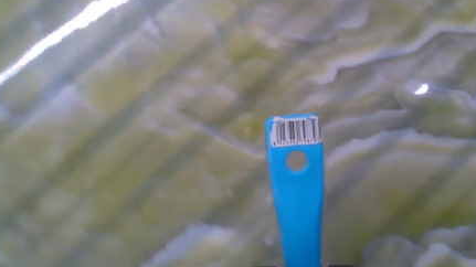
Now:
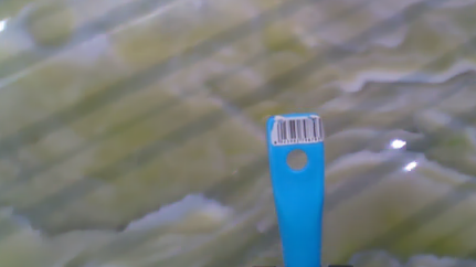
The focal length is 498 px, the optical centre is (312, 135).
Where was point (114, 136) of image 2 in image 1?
[104, 184]
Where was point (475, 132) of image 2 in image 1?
[460, 94]
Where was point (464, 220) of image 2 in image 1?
[468, 184]
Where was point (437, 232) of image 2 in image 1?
[444, 202]
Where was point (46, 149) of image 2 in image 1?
[44, 212]
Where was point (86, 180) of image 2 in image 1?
[89, 233]
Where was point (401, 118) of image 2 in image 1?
[382, 98]
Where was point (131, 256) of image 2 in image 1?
out of view
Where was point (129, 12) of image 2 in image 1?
[89, 60]
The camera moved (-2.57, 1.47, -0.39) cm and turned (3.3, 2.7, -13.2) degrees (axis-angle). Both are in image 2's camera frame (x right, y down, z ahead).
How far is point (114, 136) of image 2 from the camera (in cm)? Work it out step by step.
In image 1: (104, 184)
Lens distortion: small
Without the rotation = (104, 184) rotated by (-3.3, -2.7, 13.2) degrees = (66, 161)
Parallax in x = 66 - 114 = -48 px
Pixels from centre = 66 - 312 = -246 px
Depth = (focal length × move right - pixels from centre × move ahead) / parallax = (498 × (-2.57) - (-246) × (-0.39)) / (-48) = (-1279.86 - 95.94) / (-48) = -1375.8 / (-48) = 28.7 cm
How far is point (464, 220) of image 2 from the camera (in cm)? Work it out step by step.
In image 1: (468, 184)
Lens distortion: small
Without the rotation = (468, 184) rotated by (-3.3, -2.7, 13.2) degrees = (426, 244)
Parallax in x = 426 - 464 = -38 px
Pixels from centre = 426 - 312 = 114 px
Depth = (focal length × move right - pixels from centre × move ahead) / parallax = (498 × (-2.57) - 114 × (-0.39)) / (-38) = (-1279.86 - (-44.46)) / (-38) = -1235.4 / (-38) = 32.5 cm
